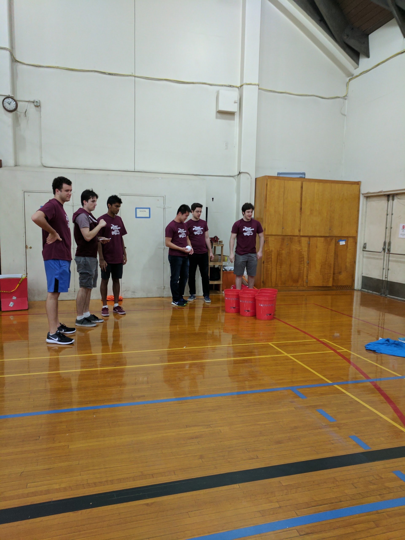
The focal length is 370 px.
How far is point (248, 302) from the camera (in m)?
5.469
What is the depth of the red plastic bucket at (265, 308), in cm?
530.1
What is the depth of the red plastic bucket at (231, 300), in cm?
564.8
